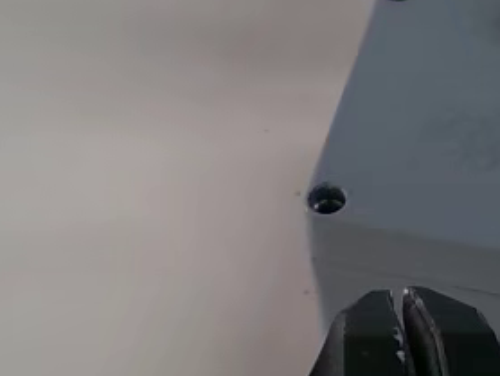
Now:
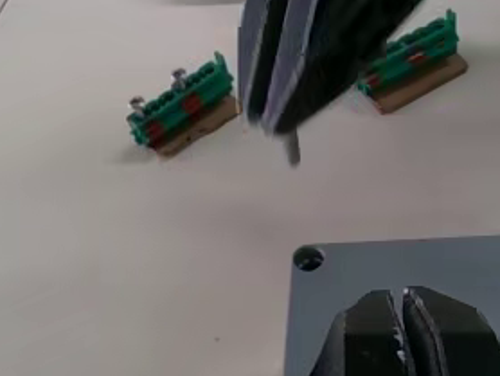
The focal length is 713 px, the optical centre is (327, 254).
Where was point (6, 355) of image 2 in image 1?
[49, 117]
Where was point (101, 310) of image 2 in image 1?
[151, 89]
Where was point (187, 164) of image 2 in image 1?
out of view
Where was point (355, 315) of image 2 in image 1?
on the gripper
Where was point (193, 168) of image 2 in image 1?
out of view
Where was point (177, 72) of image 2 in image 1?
out of view
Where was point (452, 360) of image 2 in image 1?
on the gripper
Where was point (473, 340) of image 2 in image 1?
on the gripper
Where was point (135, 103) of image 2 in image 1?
out of view
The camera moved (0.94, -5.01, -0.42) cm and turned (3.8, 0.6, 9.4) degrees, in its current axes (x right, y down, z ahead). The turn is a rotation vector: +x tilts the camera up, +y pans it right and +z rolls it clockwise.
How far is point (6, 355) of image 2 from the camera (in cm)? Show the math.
Same point in image 1: (49, 117)
Lens distortion: small
Corrected for the turn = (49, 117) rotated by (-3.8, -0.6, -9.4) degrees = (28, 212)
Shift in y = 212 - 355 = -143 px
Pixels from centre = 212 - 254 = -42 px
Depth = (focal length * move down - pixels from centre * move ahead) / shift = (713 * (-5.01) - (-42) * (-0.42)) / (-143) = (-3572.13 - 17.64) / (-143) = -3589.77 / (-143) = 25.1 cm
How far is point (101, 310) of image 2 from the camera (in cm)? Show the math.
Same point in image 1: (151, 89)
Lens distortion: small
Corrected for the turn = (151, 89) rotated by (-3.8, -0.6, -9.4) degrees = (125, 169)
Shift in y = 169 - 310 = -141 px
Pixels from centre = 169 - 254 = -85 px
Depth = (focal length * move down - pixels from centre * move ahead) / shift = (713 * (-5.01) - (-85) * (-0.42)) / (-141) = (-3572.13 - 35.7) / (-141) = -3607.83 / (-141) = 25.6 cm
